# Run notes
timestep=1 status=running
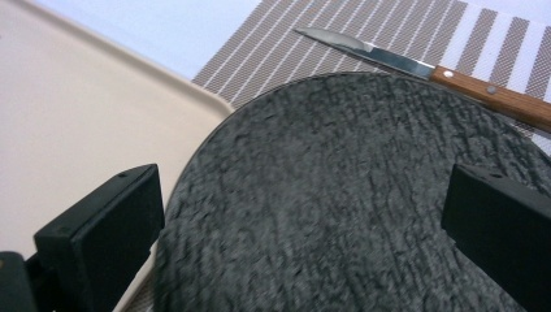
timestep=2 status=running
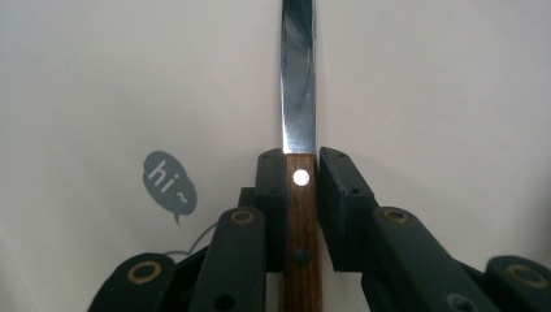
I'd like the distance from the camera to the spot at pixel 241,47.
131 mm.
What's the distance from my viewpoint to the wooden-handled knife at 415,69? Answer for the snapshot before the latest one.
200 mm.
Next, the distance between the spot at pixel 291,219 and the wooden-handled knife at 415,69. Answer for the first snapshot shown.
141 mm.
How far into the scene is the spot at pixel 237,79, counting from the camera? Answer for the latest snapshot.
128 mm.
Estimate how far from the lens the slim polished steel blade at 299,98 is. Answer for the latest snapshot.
102 mm.
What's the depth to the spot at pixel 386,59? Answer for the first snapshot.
206 mm.
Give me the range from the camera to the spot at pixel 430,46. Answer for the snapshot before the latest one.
211 mm.
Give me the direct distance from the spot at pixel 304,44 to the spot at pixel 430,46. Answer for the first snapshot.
94 mm.
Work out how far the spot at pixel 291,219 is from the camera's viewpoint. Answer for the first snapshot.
150 mm.
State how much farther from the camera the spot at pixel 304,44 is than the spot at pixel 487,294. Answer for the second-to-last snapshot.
88 mm.
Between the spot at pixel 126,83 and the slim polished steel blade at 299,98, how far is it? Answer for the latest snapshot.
87 mm.
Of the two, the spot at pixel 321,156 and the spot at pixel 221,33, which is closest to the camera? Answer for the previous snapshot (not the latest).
The spot at pixel 321,156.
